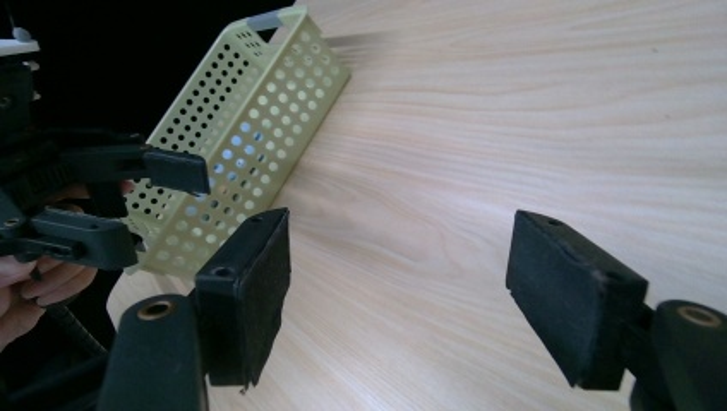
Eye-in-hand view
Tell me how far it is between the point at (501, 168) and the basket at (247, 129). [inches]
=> Straight line: 8.9 inches.
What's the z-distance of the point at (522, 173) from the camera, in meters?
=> Somewhere near 0.229 meters.
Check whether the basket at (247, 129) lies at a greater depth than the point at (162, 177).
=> yes
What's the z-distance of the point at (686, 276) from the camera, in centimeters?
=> Around 15.9 centimeters.
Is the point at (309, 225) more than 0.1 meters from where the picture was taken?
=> yes
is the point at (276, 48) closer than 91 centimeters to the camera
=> yes
